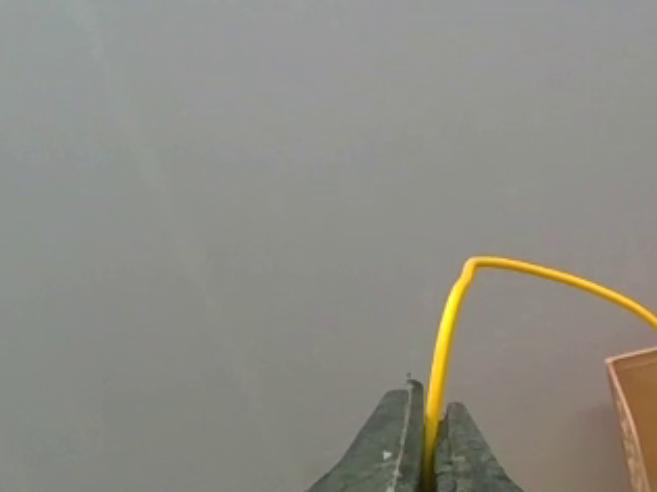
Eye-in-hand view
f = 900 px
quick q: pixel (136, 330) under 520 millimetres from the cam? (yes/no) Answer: no
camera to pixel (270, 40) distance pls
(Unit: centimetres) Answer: 59.0 centimetres
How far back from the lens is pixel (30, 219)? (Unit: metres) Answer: 0.631 metres
